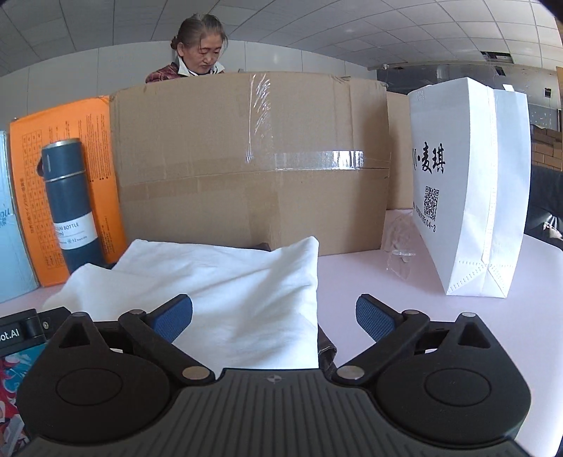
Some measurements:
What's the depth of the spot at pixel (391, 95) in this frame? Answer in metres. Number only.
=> 0.451
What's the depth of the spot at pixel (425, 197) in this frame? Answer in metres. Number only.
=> 0.357
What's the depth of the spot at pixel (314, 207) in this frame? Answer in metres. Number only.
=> 0.398
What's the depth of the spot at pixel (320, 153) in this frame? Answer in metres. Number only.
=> 0.371
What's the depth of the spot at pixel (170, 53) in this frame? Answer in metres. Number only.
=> 2.702
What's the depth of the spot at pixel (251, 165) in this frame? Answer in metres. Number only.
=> 0.361
